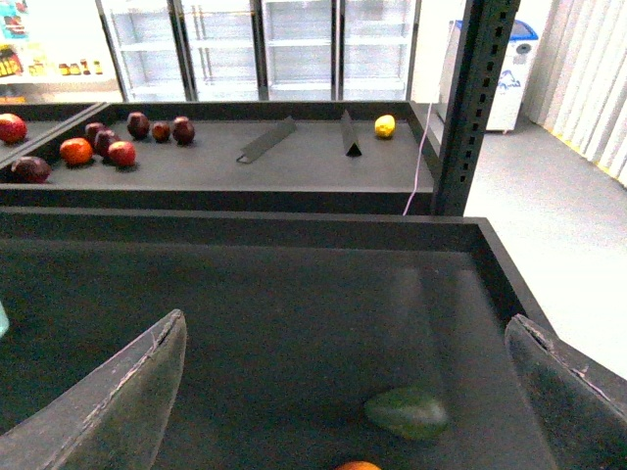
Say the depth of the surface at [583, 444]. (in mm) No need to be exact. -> ~75 millimeters.
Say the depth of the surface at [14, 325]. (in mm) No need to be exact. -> ~642 millimeters.
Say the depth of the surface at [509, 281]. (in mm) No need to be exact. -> ~639 millimeters.
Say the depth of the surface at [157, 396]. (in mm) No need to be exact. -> ~83 millimeters.
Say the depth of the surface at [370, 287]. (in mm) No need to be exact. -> ~714 millimeters.
